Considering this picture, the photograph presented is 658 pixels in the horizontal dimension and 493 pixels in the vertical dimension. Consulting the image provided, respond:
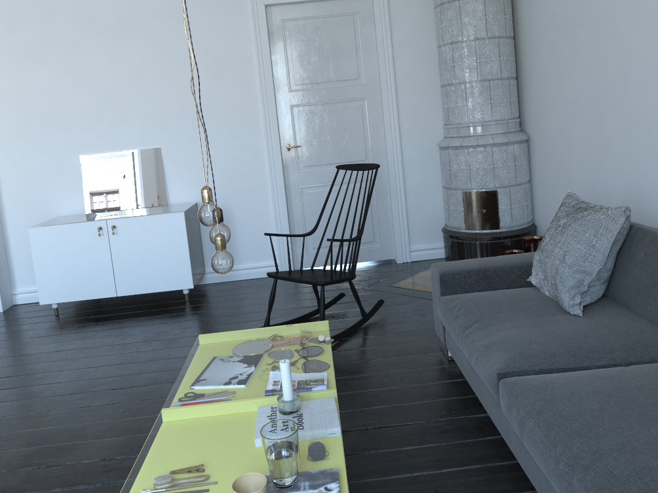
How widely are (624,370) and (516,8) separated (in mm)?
3316

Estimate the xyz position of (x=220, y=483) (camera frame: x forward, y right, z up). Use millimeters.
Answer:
(9433, -1680, -3641)

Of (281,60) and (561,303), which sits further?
(281,60)

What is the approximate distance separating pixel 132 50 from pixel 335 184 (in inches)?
82.0

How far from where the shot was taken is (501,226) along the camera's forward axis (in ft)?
14.7

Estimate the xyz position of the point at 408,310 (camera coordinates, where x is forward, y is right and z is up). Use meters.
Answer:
(3.98, 0.54, -0.42)

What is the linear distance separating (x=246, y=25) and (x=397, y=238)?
2.27 meters

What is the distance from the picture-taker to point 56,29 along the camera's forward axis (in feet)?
15.3

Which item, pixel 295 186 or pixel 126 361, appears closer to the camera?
pixel 126 361

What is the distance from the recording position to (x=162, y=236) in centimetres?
452

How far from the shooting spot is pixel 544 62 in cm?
404

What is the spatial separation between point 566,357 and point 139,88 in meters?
4.02

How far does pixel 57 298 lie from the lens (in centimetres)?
459

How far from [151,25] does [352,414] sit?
3.66 meters

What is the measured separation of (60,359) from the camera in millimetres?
3748

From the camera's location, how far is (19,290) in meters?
5.13

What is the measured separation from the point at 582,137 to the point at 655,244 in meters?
1.46

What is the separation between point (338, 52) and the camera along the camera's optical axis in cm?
486

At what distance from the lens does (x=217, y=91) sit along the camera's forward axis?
4.84 meters

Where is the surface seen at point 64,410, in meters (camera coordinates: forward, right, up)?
(3.04, -1.34, -0.82)

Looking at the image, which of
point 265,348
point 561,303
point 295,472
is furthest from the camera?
point 265,348

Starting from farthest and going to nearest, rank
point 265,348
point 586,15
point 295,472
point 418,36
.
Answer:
point 265,348 > point 418,36 > point 586,15 > point 295,472

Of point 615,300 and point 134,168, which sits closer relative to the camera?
point 615,300
